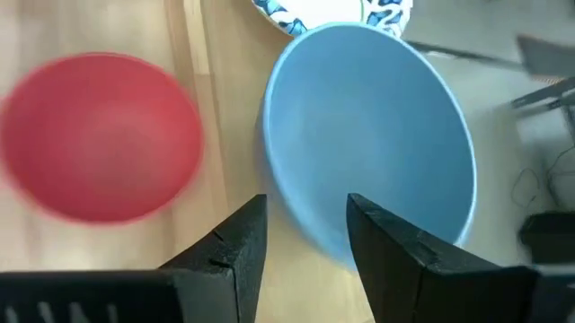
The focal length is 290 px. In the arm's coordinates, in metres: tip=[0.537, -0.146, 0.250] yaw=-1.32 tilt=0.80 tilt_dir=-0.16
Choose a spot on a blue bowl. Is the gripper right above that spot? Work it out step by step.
Blue bowl: pixel (400, 120)
Going straight down, the gripper lands at: (212, 247)
Error right in the picture ≈ 0.093 m
Error up in the picture ≈ 0.077 m
Picture right, in the arm's axes = (cos(yaw), sin(yaw)) = (cos(-1.32), sin(-1.32)) = (0.248, -0.969)
Picture up, in the arm's axes = (-sin(yaw), cos(yaw)) = (0.969, 0.248)
Move = error right × picture right + error up × picture up = 0.093 × (0.248, -0.969) + 0.077 × (0.969, 0.248) = (0.098, -0.071) m
Target = tip + move = (0.537, -0.146) + (0.098, -0.071) = (0.635, -0.217) m
Length of the move = √(0.098² + (-0.071)²) = 0.121 m
Lined up (within 0.02 m)? 0.121 ≥ 0.02, so no
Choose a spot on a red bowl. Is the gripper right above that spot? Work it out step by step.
Red bowl: pixel (102, 139)
Going straight down, the gripper lands at: (212, 247)
Error right in the picture ≈ -0.122 m
Error up in the picture ≈ 0.099 m
Picture right, in the arm's axes = (cos(yaw), sin(yaw)) = (cos(-1.32), sin(-1.32)) = (0.248, -0.969)
Picture up, in the arm's axes = (-sin(yaw), cos(yaw)) = (0.969, 0.248)
Move = error right × picture right + error up × picture up = -0.122 × (0.248, -0.969) + 0.099 × (0.969, 0.248) = (0.066, 0.143) m
Target = tip + move = (0.537, -0.146) + (0.066, 0.143) = (0.603, -0.003) m
Length of the move = √(0.066² + 0.143²) = 0.157 m
Lined up (within 0.02 m)? 0.157 ≥ 0.02, so no
